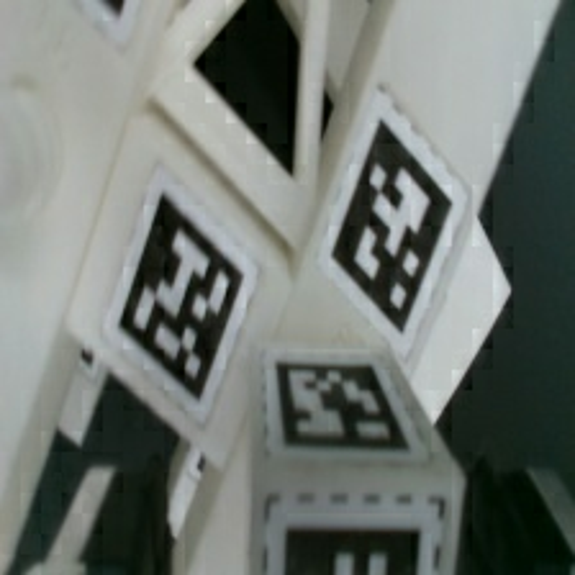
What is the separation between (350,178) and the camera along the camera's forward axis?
89 millimetres

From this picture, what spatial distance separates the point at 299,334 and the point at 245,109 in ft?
0.320

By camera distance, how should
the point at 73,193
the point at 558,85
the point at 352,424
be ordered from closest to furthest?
the point at 352,424 < the point at 73,193 < the point at 558,85

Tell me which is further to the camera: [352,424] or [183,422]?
[183,422]

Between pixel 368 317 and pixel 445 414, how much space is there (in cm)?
12.7

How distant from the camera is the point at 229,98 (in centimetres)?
17.3

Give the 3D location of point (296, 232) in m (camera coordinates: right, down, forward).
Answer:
(0.001, -0.007, 0.095)

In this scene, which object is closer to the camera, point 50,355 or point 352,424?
point 352,424

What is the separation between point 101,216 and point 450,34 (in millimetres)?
76

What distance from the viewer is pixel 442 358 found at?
0.176 meters

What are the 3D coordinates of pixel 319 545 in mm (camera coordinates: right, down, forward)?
(4, 22, 59)

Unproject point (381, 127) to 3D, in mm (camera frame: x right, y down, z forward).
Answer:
(19, -19, 88)

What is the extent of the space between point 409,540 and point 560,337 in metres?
0.182

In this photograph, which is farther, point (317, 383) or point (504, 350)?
point (504, 350)

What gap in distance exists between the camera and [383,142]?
8.9 centimetres

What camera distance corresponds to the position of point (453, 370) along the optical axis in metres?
0.179

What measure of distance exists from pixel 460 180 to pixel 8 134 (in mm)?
88

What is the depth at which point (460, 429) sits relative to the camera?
0.204 meters

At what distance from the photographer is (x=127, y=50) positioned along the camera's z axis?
3.10 inches

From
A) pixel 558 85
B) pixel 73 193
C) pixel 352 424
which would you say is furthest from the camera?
pixel 558 85

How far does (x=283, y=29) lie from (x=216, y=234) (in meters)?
0.102

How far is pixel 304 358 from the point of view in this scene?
7.4cm

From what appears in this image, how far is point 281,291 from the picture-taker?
0.090m
